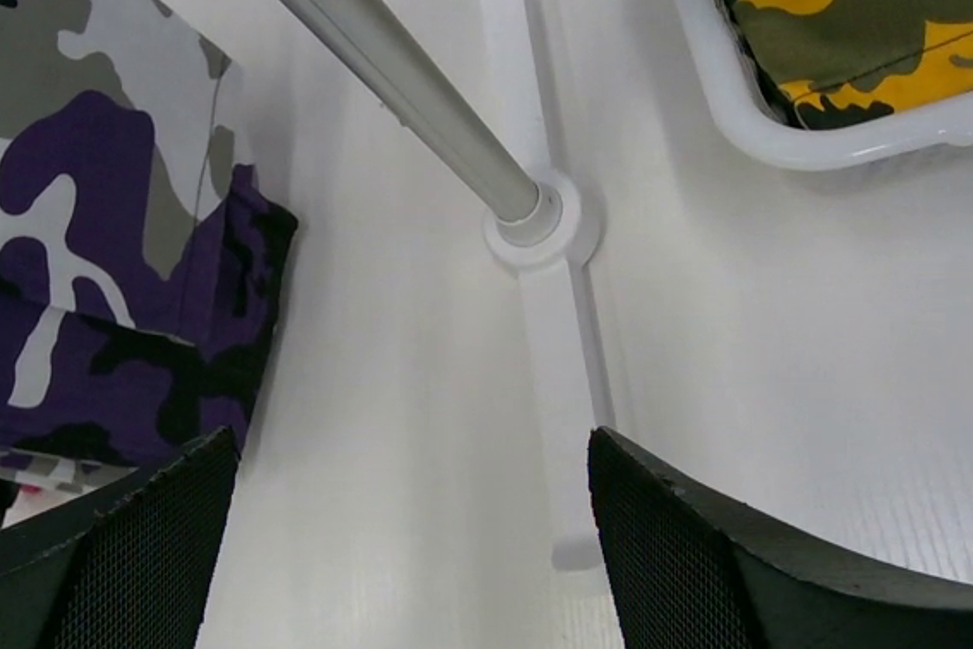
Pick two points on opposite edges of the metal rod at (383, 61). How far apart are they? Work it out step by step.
Actual size ≈ 2.3 cm
Endpoints: (364, 82), (411, 34)
Size in pixels = sqrt((411 - 364)^2 + (82 - 34)^2) = 67 px
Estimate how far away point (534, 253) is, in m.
0.345
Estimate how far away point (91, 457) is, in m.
0.332
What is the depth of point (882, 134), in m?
0.213
